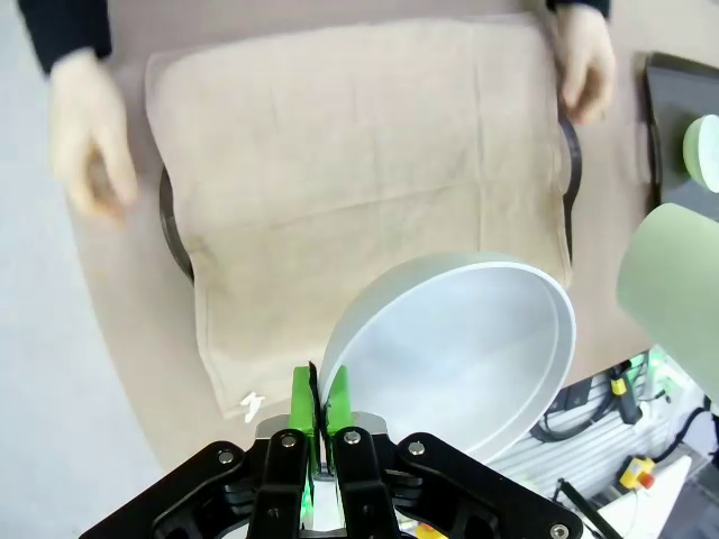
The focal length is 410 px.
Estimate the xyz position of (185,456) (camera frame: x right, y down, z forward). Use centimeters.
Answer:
(-19.2, 20.8, 41.8)

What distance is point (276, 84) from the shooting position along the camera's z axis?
33.8 centimetres

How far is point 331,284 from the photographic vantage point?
390mm

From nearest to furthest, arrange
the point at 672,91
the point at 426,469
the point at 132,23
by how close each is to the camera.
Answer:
the point at 426,469 < the point at 132,23 < the point at 672,91

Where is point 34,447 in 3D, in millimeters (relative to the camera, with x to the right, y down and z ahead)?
(-615, 329, 572)

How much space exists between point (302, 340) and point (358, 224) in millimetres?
124

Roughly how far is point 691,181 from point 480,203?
398mm

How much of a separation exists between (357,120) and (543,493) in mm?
849

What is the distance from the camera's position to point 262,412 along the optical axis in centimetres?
42.0

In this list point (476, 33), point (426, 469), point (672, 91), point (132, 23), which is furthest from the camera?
point (672, 91)

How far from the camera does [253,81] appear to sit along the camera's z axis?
1.089 feet

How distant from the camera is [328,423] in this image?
0.118 metres

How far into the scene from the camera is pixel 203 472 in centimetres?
9.1

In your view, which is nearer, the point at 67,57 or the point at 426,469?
the point at 426,469

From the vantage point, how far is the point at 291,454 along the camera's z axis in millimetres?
101

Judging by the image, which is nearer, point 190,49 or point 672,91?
point 190,49

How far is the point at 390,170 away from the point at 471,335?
0.239 metres

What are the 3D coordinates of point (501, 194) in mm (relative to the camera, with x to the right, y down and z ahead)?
(157, -87, 401)

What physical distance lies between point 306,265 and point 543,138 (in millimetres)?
286

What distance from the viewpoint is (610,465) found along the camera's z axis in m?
0.788

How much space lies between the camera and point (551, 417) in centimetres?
68.5

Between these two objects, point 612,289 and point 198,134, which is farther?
point 612,289

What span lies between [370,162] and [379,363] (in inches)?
9.77
